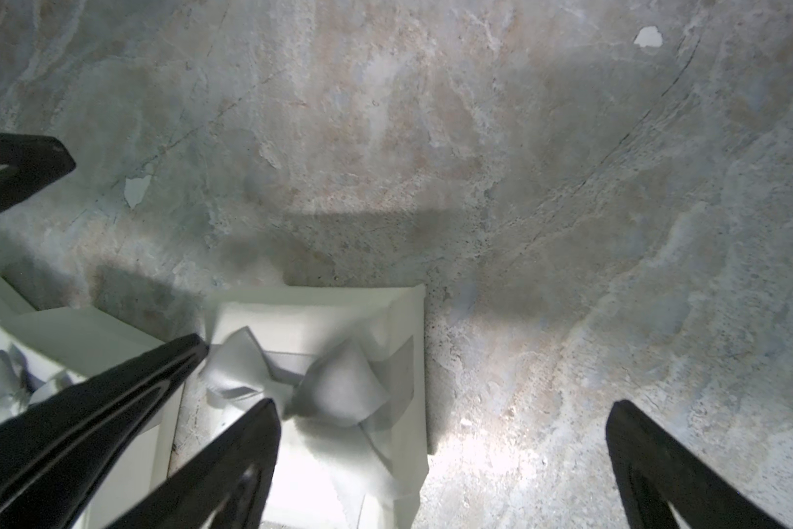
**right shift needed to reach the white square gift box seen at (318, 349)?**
No.

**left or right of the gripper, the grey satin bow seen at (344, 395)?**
left

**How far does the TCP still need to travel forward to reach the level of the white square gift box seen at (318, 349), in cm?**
1.4

